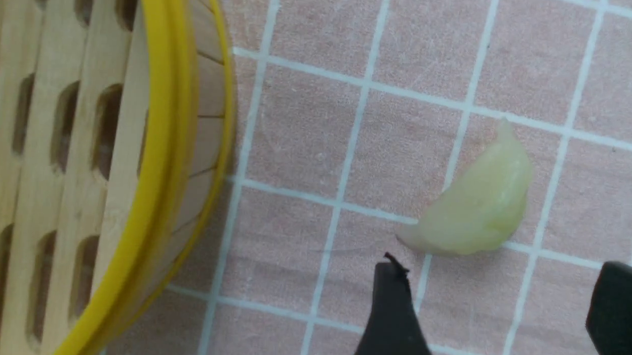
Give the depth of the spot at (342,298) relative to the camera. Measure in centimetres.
~19.4 centimetres.
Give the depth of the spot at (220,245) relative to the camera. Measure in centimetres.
~19.3 centimetres.
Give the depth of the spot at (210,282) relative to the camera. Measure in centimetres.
~19.3 centimetres.
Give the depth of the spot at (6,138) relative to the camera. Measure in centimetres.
~16.3 centimetres.
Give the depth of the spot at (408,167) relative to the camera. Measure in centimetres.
~19.1 centimetres.
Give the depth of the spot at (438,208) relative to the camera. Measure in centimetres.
~18.6 centimetres.
